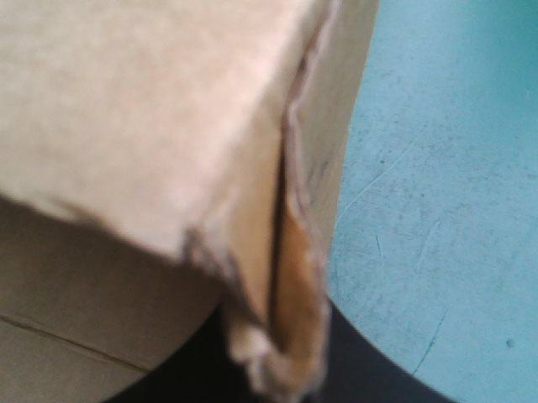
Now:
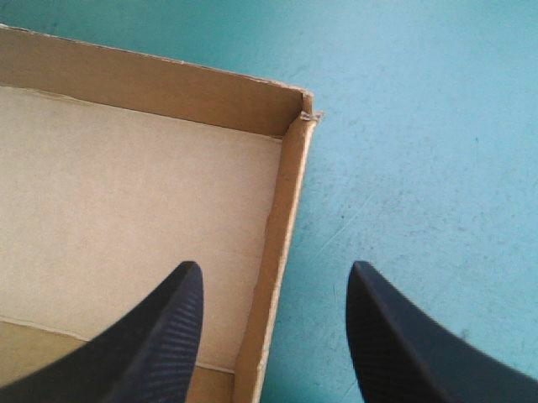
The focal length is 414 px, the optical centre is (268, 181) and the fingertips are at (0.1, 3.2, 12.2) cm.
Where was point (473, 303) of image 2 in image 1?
out of view
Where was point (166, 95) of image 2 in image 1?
out of view
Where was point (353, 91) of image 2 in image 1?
[384, 47]
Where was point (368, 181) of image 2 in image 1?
[410, 127]
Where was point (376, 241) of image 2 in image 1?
[427, 187]
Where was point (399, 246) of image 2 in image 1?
[457, 193]
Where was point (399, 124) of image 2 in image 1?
[440, 74]
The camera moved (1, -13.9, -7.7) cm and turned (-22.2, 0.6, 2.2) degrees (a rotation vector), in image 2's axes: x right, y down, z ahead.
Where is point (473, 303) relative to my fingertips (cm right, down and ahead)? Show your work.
Match in image 1: out of view, so can't triangulate
Estimated depth ~ 30.2 cm
Right of the camera ~ 14.8 cm
Down from the camera ~ 8.8 cm
Offset = (right, down, depth) - fingertips = (14.8, 8.8, 30.2) - (0.1, 3.2, 12.2) = (14.7, 5.6, 18.0) cm
Between the fingers? no
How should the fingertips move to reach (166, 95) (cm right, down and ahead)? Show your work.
Match in image 1: out of view, so can't triangulate
Estimated depth ~ 26.9 cm
Right of the camera = (x - centre x) * depth / focal length = (166 - 268) * 26.9 / 414 = -6.6 cm
Down from the camera = (y - centre y) * depth / focal length = (95 - 181) * 26.9 / 414 = -5.6 cm
Offset = (right, down, depth) - fingertips = (-6.6, -5.6, 26.9) - (0.1, 3.2, 12.2) = (-6.7, -8.8, 14.7) cm
Between the fingers? no
